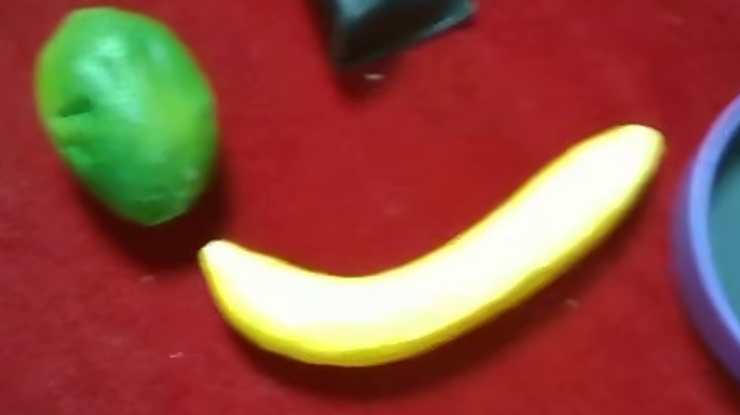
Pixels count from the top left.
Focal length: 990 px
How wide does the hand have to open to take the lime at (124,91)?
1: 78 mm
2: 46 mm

1: 78 mm

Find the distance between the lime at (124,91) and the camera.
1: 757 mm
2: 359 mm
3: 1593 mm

2: 359 mm

